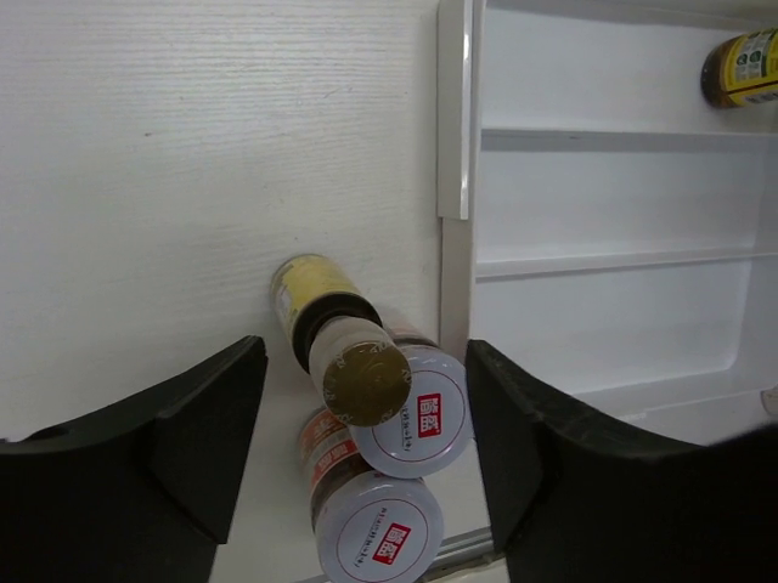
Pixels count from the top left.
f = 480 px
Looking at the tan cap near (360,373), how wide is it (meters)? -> about 0.025 m
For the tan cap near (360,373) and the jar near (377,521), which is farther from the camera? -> the jar
